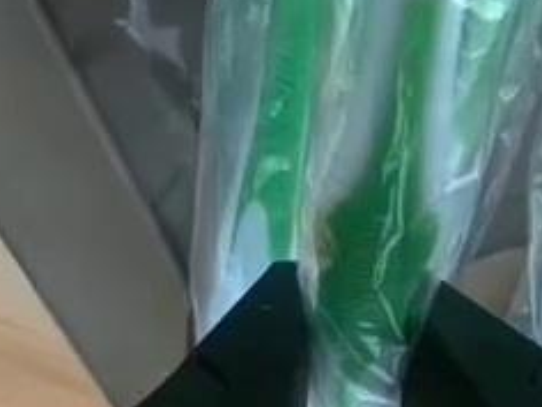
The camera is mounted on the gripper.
Can you tell me which is farther away, the grey tray at pixel x=19, y=159 or the wrapped green toothbrush at pixel x=350, y=318?
(A) the grey tray
(B) the wrapped green toothbrush
A
Camera distance of the spot at pixel x=345, y=242?
(A) 18 cm
(B) 10 cm
(C) 5 cm
B
Find the distance between the spot at pixel x=33, y=49 and the camera.
(A) 17 cm
(B) 5 cm
(C) 9 cm
A
Is the spot at pixel x=221, y=355 at less than 10 cm from the camera?
(A) No
(B) Yes
B
Report the depth value at the spot at pixel x=19, y=100.
(A) 17 cm
(B) 11 cm
A
what is distance of the spot at pixel x=12, y=320 to the camera
(A) 36 cm
(B) 66 cm
(C) 20 cm
(D) 118 cm
C
Which is closest to the camera between the spot at pixel x=504, y=343 and the spot at pixel x=290, y=201?
(A) the spot at pixel x=290, y=201
(B) the spot at pixel x=504, y=343
B
Distance, the grey tray at pixel x=19, y=159 to the wrapped green toothbrush at pixel x=350, y=318?
(A) 27 cm
(B) 7 cm
(C) 11 cm
(D) 17 cm
C
